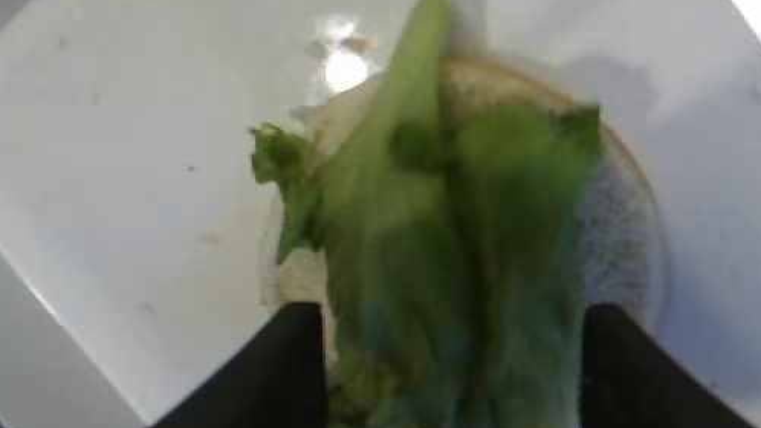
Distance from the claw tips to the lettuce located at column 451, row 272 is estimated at 1.7 centimetres.
